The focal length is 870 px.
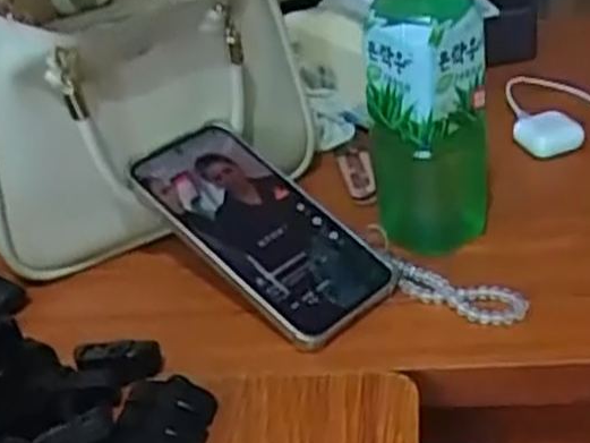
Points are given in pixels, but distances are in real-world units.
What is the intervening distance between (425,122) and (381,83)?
3.6cm

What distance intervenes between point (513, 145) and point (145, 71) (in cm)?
26.2

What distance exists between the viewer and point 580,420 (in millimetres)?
480

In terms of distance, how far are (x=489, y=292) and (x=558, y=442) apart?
0.333 ft

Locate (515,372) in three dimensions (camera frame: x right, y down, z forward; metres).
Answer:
(0.119, 0.081, 0.458)

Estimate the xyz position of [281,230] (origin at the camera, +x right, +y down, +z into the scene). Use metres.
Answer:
(-0.008, 0.006, 0.531)

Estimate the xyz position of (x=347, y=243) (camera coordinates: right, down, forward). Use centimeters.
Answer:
(3.2, 1.3, 53.3)

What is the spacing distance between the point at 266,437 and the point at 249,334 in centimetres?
8.6

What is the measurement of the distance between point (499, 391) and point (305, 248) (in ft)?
0.467

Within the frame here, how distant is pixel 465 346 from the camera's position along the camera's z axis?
18.58 inches

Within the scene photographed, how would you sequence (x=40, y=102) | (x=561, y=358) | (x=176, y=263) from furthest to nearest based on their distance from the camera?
1. (x=176, y=263)
2. (x=40, y=102)
3. (x=561, y=358)

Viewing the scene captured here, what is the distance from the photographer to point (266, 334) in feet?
1.648

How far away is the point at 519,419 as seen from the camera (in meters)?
0.486

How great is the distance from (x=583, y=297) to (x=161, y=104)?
0.947ft

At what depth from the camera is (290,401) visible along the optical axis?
17.75 inches

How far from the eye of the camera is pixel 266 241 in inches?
20.65

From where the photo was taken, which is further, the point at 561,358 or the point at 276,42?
the point at 276,42

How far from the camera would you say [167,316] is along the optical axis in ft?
1.745

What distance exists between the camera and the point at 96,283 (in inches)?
22.43

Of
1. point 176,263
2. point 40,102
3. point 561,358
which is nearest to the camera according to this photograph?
point 561,358

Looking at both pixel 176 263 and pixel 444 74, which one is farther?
pixel 176 263

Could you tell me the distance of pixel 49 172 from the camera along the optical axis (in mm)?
543

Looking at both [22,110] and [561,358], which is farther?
[22,110]
